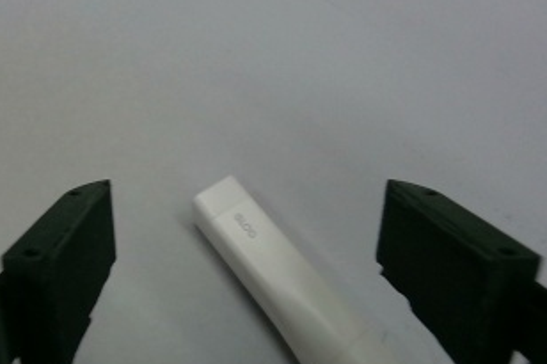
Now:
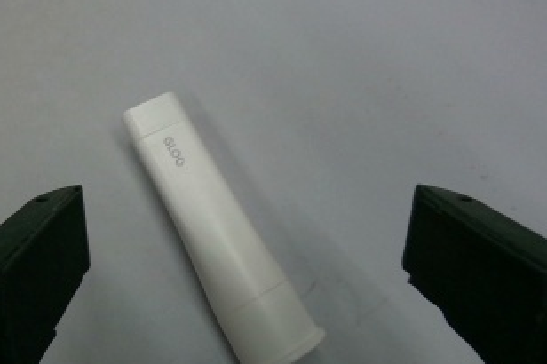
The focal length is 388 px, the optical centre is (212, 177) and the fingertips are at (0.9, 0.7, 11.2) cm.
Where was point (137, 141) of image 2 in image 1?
[209, 220]
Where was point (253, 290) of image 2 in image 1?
[341, 342]
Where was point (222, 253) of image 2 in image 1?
[306, 313]
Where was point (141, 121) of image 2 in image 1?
[210, 203]
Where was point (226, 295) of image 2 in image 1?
[319, 350]
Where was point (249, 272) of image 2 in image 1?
[333, 326]
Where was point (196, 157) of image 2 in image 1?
[266, 229]
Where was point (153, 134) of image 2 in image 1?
[223, 212]
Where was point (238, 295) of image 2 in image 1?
[331, 348]
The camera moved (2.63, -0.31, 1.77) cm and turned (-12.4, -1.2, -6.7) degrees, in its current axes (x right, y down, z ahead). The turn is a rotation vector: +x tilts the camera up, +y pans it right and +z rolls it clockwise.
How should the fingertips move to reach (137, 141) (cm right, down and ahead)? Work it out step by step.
Match in image 1: (209, 220)
Lens distortion: small
Corrected for the turn = (209, 220) rotated by (12.4, 1.2, 6.7) degrees = (217, 136)
Disparity in x = 217 − 137 = 80 px
Pixels from centre = 217 − 212 = 5 px
Depth = (focal length × move right − pixels from centre × move ahead) / disparity = (388 × 2.63 − 5 × 1.77) / 80 = (1020.44 − 8.85) / 80 = 1011.59 / 80 = 12.6 cm
Right of the camera = (x − centre x) × depth / focal length = (137 − 212) × 12.6 / 388 = -2.4 cm
Down from the camera = (y − centre y) × depth / focal length = (141 − 177) × 12.6 / 388 = -1.2 cm
Offset = (right, down, depth) − fingertips = (-2.4, -1.2, 12.6) − (0.9, 0.7, 11.2) = (-3.3, -1.9, 1.4) cm
If I closed now, would that point be between the fingertips? no
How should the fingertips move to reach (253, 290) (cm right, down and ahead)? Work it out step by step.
Match in image 1: (341, 342)
Lens distortion: small
Corrected for the turn = (341, 342) rotated by (12.4, 1.2, 6.7) degrees = (327, 264)
Disparity in x = 327 − 253 = 74 px
Pixels from centre = 327 − 212 = 115 px
Depth = (focal length × move right − pixels from centre × move ahead) / disparity = (388 × 2.63 − 115 × 1.77) / 74 = (1020.44 − 203.55) / 74 = 816.89 / 74 = 11.0 cm
Right of the camera = (x − centre x) × depth / focal length = (253 − 212) × 11.0 / 388 = 1.2 cm
Down from the camera = (y − centre y) × depth / focal length = (290 − 177) × 11.0 / 388 = 3.2 cm
Offset = (right, down, depth) − fingertips = (1.2, 3.2, 11.0) − (0.9, 0.7, 11.2) = (0.3, 2.5, -0.2) cm
If I closed now, would that point be between the fingertips? no
